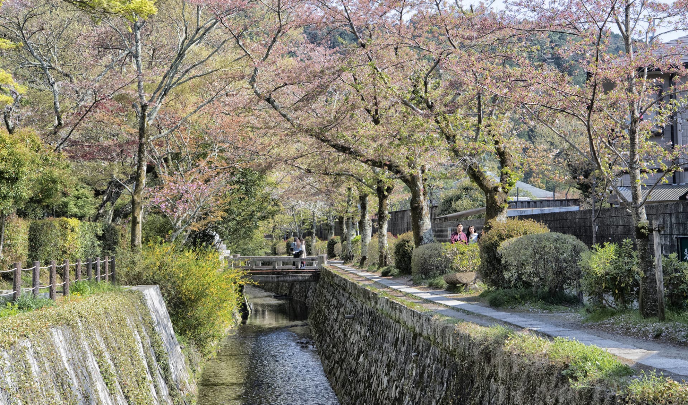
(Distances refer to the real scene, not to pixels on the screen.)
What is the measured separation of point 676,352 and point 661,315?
4.86ft

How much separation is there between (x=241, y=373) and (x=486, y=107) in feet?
30.9

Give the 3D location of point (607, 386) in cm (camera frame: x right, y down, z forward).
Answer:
(191, 133, 423)

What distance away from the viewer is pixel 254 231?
27047 millimetres

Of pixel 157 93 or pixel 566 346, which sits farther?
pixel 157 93

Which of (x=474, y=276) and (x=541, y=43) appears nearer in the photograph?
(x=474, y=276)

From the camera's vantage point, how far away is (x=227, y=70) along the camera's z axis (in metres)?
19.2

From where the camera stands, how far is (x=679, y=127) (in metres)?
21.3

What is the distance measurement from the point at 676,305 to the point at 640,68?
15.7ft

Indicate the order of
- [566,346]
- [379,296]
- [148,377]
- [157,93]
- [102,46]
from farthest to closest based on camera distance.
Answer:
[102,46], [157,93], [379,296], [148,377], [566,346]

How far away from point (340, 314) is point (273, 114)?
6990mm

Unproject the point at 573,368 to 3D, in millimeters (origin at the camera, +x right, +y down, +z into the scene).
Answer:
(1836, 1325, 4660)

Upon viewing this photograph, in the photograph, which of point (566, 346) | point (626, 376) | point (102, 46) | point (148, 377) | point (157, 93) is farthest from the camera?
point (102, 46)

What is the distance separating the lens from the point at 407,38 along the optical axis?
14.0 metres

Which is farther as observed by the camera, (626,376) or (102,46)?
(102,46)

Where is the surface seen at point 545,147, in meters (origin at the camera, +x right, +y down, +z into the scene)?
(5.15, -1.41, 14.88)

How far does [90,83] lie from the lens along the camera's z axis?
18969 mm

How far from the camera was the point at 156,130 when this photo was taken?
895 inches

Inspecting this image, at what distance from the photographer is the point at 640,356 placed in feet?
18.3

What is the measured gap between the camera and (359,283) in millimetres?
16109

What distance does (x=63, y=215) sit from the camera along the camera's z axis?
2652 cm

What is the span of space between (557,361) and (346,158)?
15828 millimetres

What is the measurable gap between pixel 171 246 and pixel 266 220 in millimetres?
11980
